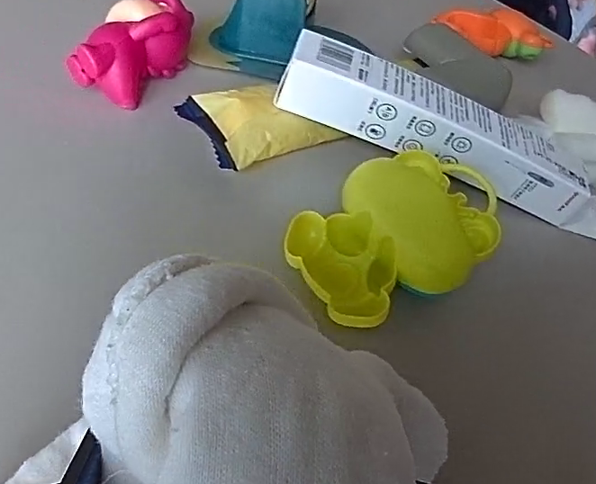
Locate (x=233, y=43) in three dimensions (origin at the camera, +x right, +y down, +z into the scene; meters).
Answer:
(-0.031, -0.103, 0.272)

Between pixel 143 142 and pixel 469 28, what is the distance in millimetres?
224

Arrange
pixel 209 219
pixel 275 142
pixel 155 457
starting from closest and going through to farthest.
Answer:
pixel 155 457 → pixel 209 219 → pixel 275 142

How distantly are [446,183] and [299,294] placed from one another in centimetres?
7.0

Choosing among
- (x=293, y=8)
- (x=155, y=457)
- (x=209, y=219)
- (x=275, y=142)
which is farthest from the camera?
(x=293, y=8)

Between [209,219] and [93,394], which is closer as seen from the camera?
[93,394]

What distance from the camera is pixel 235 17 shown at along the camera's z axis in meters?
0.264

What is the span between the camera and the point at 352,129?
224mm

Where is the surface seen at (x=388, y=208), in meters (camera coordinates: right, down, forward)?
(0.030, -0.012, 0.183)

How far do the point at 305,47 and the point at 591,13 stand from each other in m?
1.027

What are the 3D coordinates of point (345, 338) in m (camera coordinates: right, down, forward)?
(0.015, 0.031, 0.177)

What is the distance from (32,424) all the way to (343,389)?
102 mm

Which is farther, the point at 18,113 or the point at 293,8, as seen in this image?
the point at 293,8

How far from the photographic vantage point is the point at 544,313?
20.4 cm

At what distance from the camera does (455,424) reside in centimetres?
16.6

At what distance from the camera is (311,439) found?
0.079 m

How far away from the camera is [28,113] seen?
225 millimetres

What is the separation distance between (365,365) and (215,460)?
0.038 meters

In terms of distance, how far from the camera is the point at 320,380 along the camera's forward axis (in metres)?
0.086

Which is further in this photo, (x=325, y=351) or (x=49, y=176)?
(x=49, y=176)

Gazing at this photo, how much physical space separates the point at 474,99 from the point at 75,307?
196mm

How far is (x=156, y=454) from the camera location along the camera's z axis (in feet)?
0.264

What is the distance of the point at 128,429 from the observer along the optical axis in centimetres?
8.2
